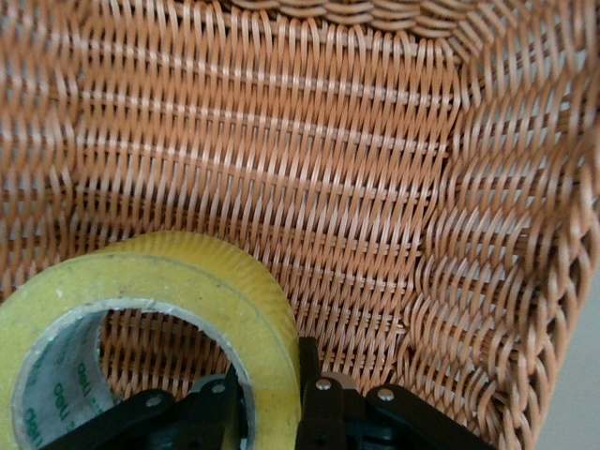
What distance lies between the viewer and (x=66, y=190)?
0.566ft

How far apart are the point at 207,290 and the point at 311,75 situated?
11.1cm

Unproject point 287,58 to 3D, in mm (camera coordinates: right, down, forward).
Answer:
(-7, -77, 166)

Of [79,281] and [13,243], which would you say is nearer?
[79,281]

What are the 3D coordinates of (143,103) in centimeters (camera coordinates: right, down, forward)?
(-7.4, -5.8, 16.9)

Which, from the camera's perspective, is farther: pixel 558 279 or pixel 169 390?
pixel 169 390

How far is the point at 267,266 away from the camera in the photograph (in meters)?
0.18

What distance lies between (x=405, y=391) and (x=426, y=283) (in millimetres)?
71

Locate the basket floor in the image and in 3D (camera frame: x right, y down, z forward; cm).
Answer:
(310, 160), at (0.4, -3.2, 17.4)

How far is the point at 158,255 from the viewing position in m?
0.11

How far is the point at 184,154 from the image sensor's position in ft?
0.57

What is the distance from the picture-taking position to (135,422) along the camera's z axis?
0.10 m

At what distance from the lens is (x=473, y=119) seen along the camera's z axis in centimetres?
16.2

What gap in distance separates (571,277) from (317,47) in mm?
135

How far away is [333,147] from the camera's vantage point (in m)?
0.17

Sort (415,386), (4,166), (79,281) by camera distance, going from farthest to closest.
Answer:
(415,386), (4,166), (79,281)

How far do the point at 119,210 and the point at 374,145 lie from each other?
128 mm

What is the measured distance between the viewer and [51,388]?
0.13 metres

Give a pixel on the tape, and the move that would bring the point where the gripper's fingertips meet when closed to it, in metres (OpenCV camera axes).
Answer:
(206, 281), offset (-0.019, -0.043, -0.052)
